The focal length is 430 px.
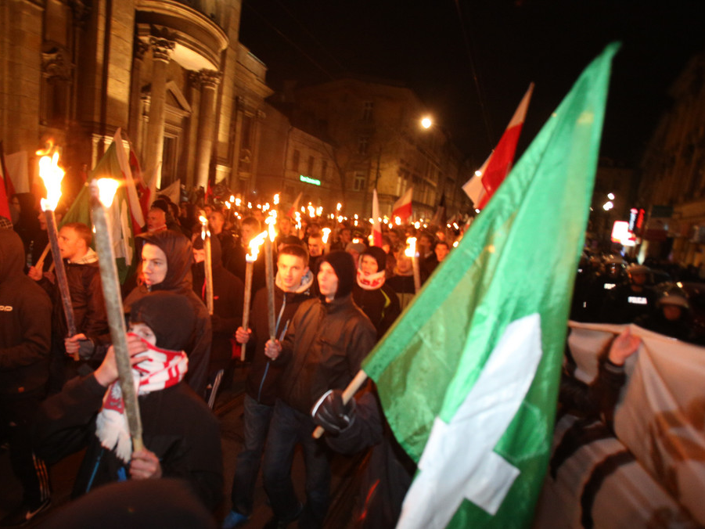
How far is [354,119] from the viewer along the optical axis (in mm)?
48540

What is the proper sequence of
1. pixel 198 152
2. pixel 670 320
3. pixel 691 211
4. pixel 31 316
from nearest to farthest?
pixel 31 316
pixel 670 320
pixel 198 152
pixel 691 211

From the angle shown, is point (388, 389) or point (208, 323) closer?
point (388, 389)

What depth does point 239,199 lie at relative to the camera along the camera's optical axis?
21.3 metres

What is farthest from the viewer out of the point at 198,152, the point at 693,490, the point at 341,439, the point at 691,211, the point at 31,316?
the point at 691,211

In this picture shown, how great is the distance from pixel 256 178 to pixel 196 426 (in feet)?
105

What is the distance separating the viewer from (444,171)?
80.3 m

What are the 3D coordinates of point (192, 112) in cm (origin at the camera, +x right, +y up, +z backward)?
(-847, 805, -2198)

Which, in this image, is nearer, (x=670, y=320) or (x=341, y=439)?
(x=341, y=439)

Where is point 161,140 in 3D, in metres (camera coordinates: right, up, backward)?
(-8.40, 5.45, -18.09)

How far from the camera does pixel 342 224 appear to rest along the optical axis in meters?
13.9

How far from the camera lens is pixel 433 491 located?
1540 mm

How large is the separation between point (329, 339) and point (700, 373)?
186 centimetres

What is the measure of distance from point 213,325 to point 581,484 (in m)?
3.16

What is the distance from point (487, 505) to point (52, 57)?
665 inches

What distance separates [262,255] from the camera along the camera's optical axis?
6.44 meters

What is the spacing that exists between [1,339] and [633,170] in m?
90.8

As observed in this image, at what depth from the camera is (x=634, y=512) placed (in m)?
1.81

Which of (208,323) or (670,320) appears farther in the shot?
(670,320)

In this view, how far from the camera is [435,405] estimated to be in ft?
5.99

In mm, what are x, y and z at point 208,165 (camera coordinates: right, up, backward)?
(-7793, 5336, -22480)

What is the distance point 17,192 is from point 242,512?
6723 mm

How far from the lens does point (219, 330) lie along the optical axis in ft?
13.6
